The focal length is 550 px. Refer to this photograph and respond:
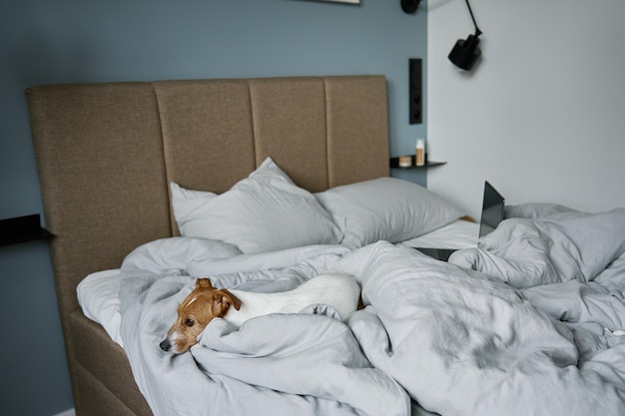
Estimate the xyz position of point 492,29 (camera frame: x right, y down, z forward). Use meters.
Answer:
(0.93, -0.92, 2.85)

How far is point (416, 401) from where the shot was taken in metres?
1.11

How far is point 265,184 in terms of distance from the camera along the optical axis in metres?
2.25

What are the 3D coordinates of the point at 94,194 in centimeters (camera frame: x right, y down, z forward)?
(-80, -5, 201)

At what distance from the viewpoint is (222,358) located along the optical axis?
4.11 feet

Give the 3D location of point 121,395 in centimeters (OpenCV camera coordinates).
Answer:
(-60, 59, 173)

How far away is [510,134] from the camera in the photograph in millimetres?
2861

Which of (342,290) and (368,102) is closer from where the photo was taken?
(342,290)

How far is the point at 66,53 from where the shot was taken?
200 centimetres

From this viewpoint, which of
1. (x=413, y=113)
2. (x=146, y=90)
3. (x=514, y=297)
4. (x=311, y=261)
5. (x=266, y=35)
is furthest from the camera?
(x=413, y=113)

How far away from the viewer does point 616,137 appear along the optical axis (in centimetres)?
247

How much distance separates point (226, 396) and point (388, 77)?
7.35 ft

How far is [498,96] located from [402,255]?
176cm

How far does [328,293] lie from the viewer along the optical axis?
143 cm

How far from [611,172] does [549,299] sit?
4.41 feet

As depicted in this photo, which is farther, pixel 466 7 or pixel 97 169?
pixel 466 7

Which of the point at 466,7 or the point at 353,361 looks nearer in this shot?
the point at 353,361

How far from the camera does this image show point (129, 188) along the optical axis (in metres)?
2.10

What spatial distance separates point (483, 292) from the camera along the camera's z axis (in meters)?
1.29

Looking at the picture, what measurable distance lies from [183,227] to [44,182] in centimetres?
52

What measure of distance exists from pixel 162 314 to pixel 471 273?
82 centimetres

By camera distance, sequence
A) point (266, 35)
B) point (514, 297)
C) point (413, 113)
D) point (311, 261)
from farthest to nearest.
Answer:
point (413, 113) > point (266, 35) > point (311, 261) > point (514, 297)

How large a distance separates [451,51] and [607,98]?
81 centimetres
